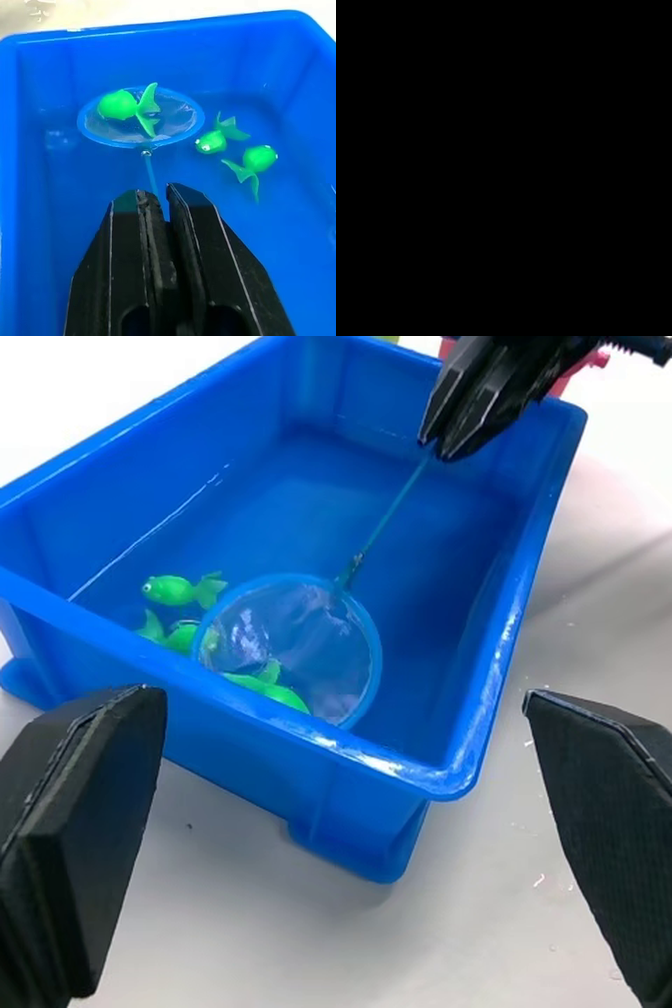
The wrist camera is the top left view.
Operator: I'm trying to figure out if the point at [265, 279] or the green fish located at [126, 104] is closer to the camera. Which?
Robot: the point at [265, 279]
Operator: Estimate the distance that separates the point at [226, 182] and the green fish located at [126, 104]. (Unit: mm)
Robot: roughly 80 mm
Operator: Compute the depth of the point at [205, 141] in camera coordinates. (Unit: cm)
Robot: roughly 21.6 cm
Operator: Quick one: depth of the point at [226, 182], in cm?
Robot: roughly 21.6 cm
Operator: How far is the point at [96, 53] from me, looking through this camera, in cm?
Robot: roughly 20.6 cm
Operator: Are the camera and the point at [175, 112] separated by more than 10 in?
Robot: no
